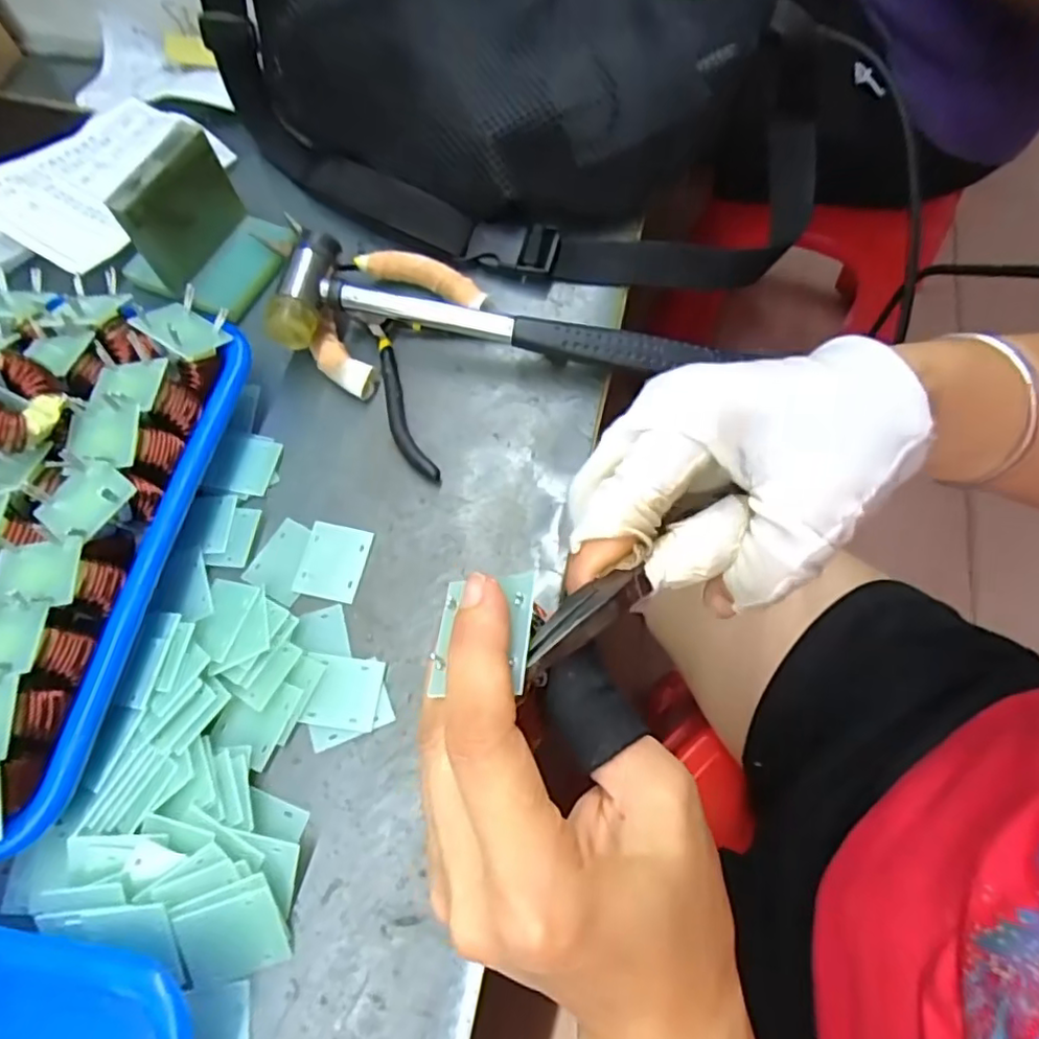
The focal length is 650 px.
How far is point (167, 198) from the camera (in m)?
0.342
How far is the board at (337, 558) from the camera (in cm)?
29.9
